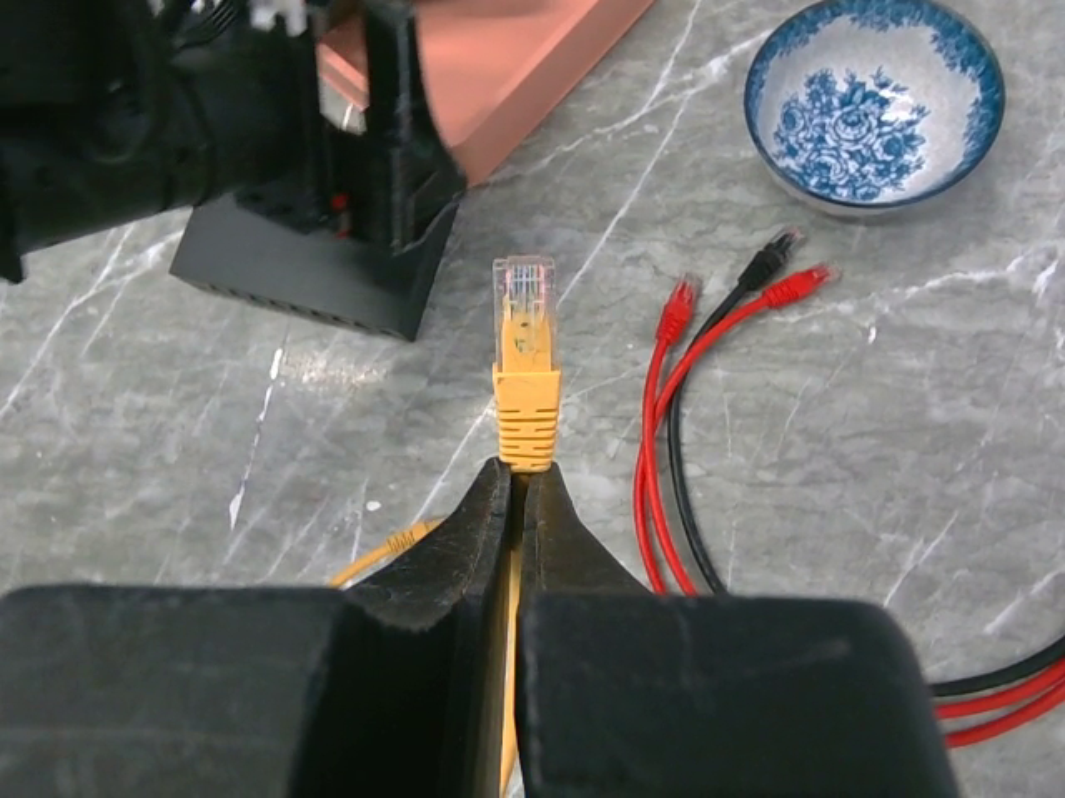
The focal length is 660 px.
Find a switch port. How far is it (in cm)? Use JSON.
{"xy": [308, 306], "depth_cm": 38.1}
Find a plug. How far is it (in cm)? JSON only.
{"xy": [525, 316], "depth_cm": 12.5}
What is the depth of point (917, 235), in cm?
35.5
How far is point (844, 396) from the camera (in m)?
0.345
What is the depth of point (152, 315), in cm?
42.5
